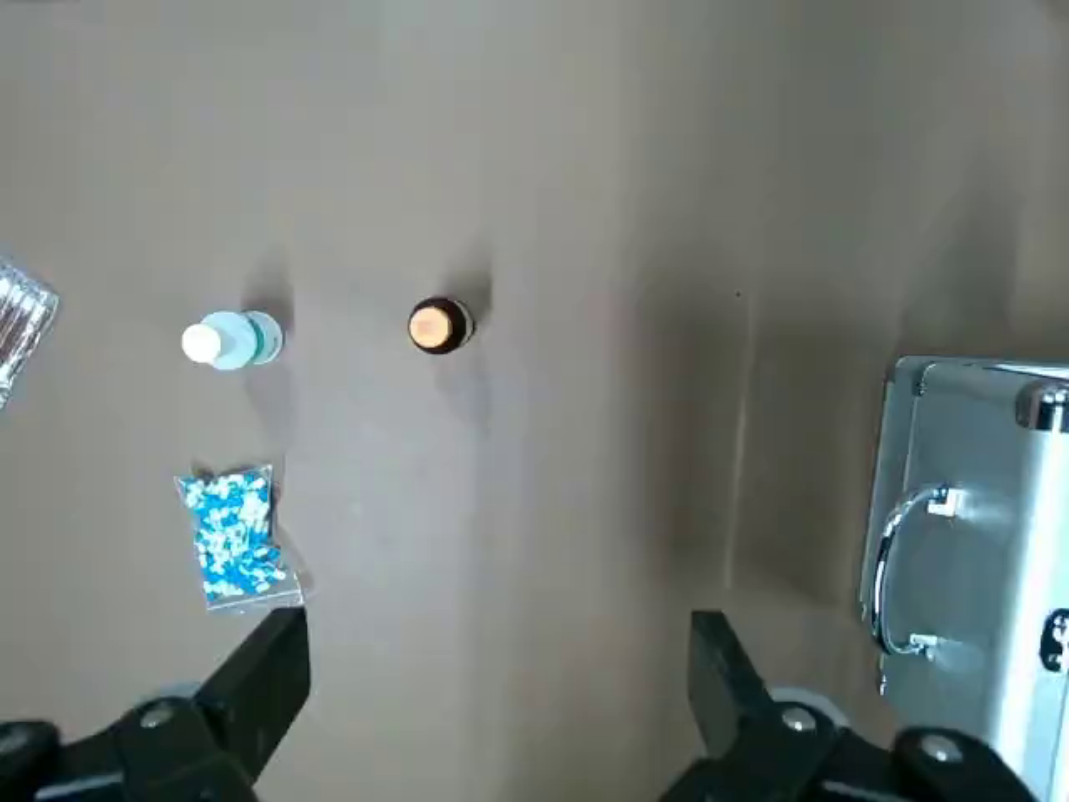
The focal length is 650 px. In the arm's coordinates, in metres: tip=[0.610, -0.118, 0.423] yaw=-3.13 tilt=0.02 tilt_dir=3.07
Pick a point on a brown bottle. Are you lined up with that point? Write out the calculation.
Brown bottle: pixel (440, 326)
Going straight down, the gripper lands at: (529, 406)
Error right in the picture ≈ -0.063 m
Error up in the picture ≈ 0.072 m
Picture right, in the arm's axes = (cos(yaw), sin(yaw)) = (cos(-3.13), sin(-3.13)) = (-1.000, -0.012)
Picture up, in the arm's axes = (-sin(yaw), cos(yaw)) = (0.012, -1.000)
Move = error right × picture right + error up × picture up = -0.063 × (-1.000, -0.012) + 0.072 × (0.012, -1.000) = (0.064, -0.071) m
New position = tip + move = (0.610, -0.118) + (0.064, -0.071) = (0.674, -0.189) m
Length of the move = √(0.064² + (-0.071)²) = 0.096 m
Lined up (within 0.02 m)? 0.096 ≥ 0.02, so no
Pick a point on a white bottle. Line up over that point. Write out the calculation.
White bottle: pixel (224, 340)
Going straight down, the gripper lands at: (529, 406)
Error right in the picture ≈ -0.226 m
Error up in the picture ≈ 0.063 m
Picture right, in the arm's axes = (cos(yaw), sin(yaw)) = (cos(-3.13), sin(-3.13)) = (-1.000, -0.012)
Picture up, in the arm's axes = (-sin(yaw), cos(yaw)) = (0.012, -1.000)
Move = error right × picture right + error up × picture up = -0.226 × (-1.000, -0.012) + 0.063 × (0.012, -1.000) = (0.227, -0.060) m
New position = tip + move = (0.610, -0.118) + (0.227, -0.060) = (0.837, -0.178) m
Length of the move = √(0.227² + (-0.060)²) = 0.235 m
Lined up before moving (within 0.02 m)? 0.235 ≥ 0.02, so no
